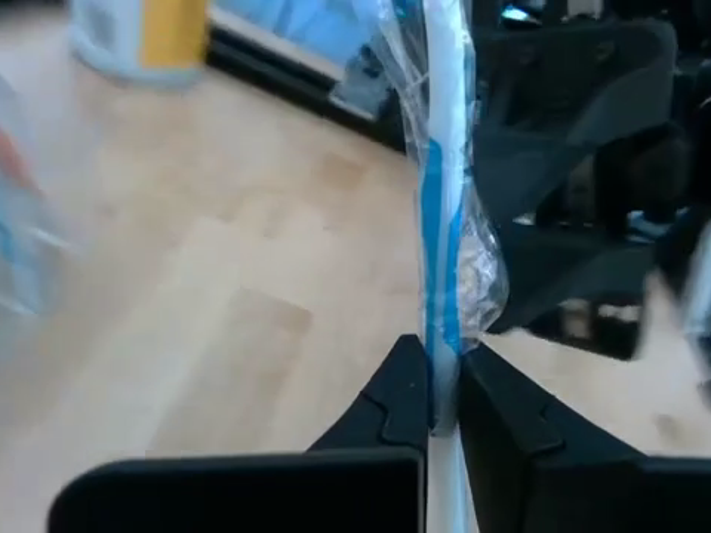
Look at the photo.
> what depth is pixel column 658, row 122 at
138 millimeters
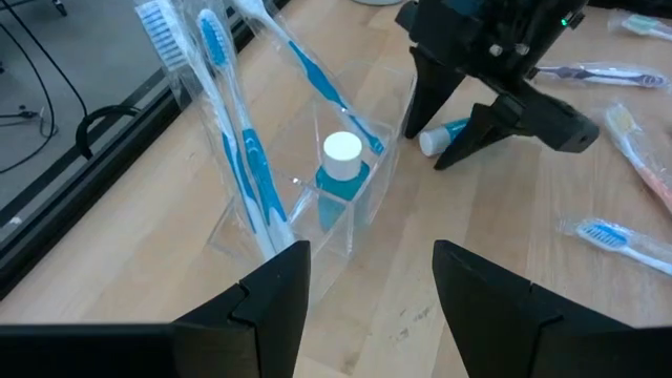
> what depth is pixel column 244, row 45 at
407 millimeters
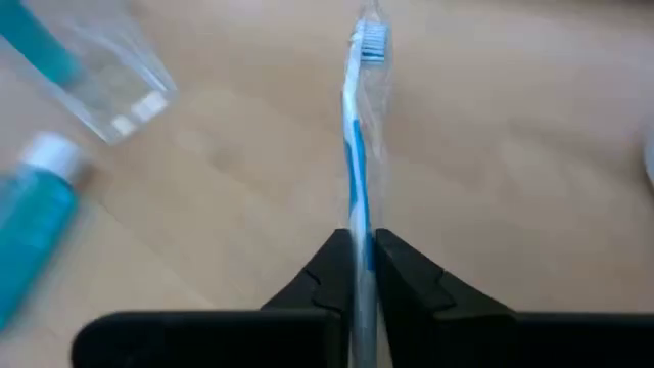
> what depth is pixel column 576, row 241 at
130 millimeters
